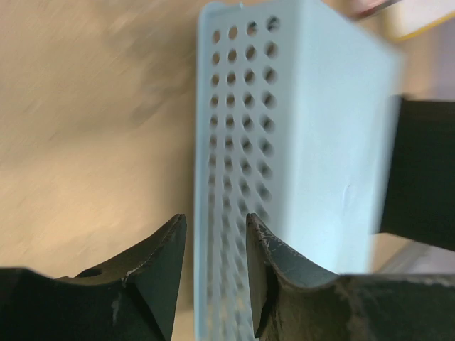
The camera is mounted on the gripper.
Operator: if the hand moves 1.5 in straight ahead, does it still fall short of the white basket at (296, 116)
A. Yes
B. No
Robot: A. Yes
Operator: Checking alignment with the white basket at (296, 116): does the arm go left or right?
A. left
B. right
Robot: B. right
